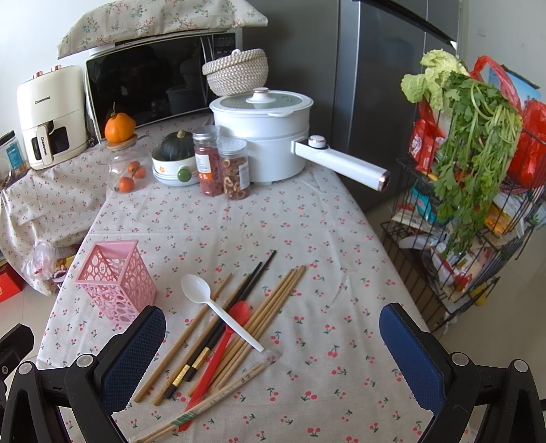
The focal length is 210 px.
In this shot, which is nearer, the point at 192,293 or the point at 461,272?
the point at 192,293

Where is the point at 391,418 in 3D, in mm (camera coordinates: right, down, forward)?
(132, 213, 200)

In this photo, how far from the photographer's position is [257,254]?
419mm

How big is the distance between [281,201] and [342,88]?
390 mm

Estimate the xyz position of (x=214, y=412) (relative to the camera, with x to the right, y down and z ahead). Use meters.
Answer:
(-0.066, 0.205, 0.220)

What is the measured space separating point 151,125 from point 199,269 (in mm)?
537

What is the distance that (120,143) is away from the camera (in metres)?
0.50

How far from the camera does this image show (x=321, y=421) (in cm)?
21.0

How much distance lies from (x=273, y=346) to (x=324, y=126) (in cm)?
66.2

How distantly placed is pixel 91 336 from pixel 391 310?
15.28 inches

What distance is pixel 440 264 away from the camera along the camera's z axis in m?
0.44

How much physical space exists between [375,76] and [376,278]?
59.4cm

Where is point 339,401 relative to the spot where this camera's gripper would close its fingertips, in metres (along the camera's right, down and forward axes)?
(0.071, 0.156, 0.097)

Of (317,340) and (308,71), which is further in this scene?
(308,71)

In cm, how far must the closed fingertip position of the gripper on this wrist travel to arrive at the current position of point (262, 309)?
21.6

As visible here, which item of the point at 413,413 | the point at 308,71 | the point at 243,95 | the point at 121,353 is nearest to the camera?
the point at 121,353

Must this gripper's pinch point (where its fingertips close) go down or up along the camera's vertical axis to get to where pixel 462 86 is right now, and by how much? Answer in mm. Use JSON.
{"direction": "up", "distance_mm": 225}

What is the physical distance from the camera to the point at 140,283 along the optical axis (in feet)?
0.99

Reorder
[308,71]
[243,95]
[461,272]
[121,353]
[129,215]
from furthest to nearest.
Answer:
[308,71] → [243,95] → [129,215] → [461,272] → [121,353]

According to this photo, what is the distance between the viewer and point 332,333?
0.30 meters

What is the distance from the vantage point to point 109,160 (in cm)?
51.5

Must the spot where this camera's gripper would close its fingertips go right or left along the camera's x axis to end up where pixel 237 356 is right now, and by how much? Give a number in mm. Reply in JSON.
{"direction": "left", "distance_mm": 46}

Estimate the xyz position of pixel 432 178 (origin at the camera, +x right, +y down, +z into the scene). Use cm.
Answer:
(31.2, -10.1, 41.9)

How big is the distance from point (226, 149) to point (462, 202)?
42.5cm

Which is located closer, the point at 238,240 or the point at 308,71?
the point at 238,240

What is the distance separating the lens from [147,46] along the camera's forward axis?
47.9 cm

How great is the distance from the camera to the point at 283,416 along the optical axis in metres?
0.22
